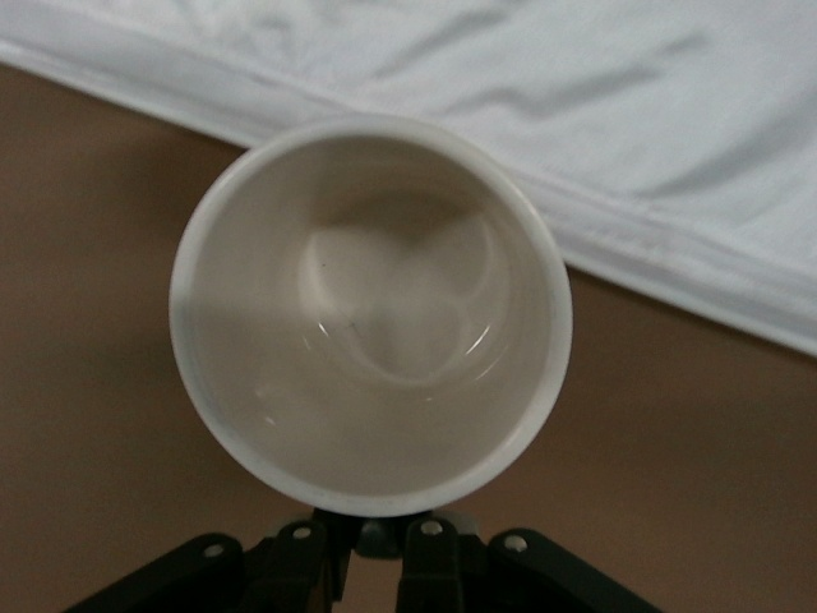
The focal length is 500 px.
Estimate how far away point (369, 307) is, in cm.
20.0
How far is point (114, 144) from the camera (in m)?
0.30
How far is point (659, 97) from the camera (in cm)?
26.5
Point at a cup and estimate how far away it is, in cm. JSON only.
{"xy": [370, 290], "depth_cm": 19.8}
